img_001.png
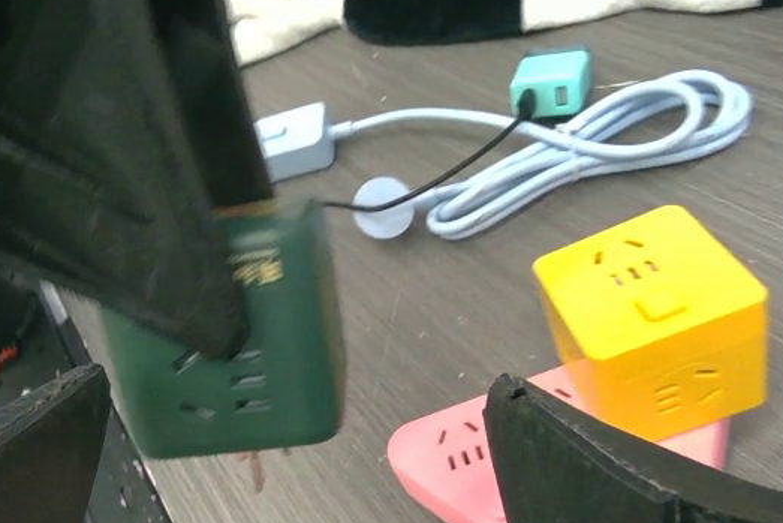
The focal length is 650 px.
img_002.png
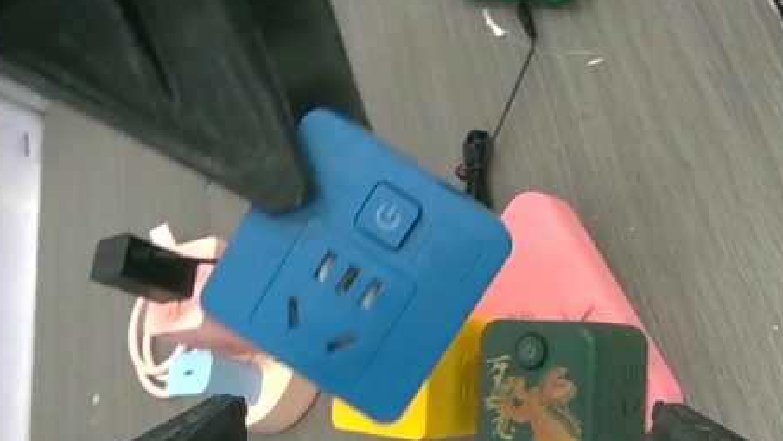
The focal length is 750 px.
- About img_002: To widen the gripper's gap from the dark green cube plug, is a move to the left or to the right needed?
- Left
